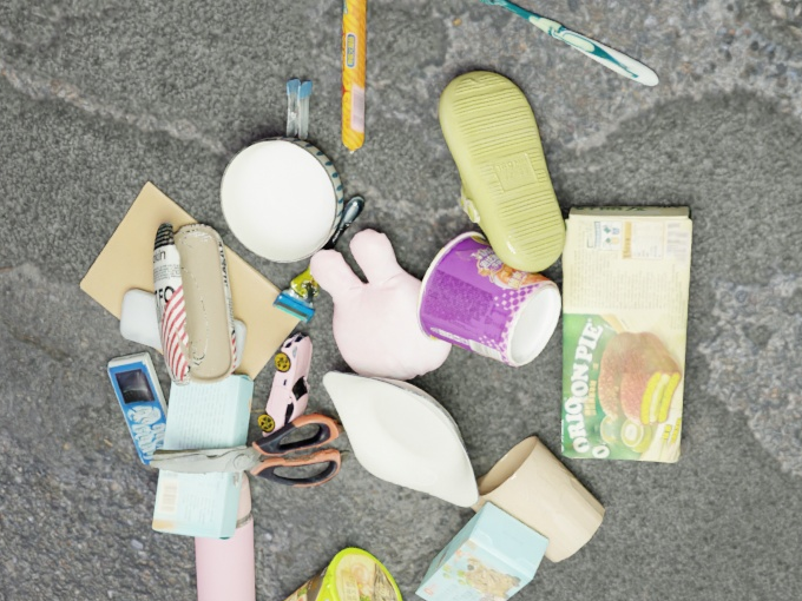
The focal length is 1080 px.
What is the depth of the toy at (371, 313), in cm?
106.8
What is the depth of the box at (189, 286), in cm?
108.8
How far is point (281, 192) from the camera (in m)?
1.007
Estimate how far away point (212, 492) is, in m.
1.105
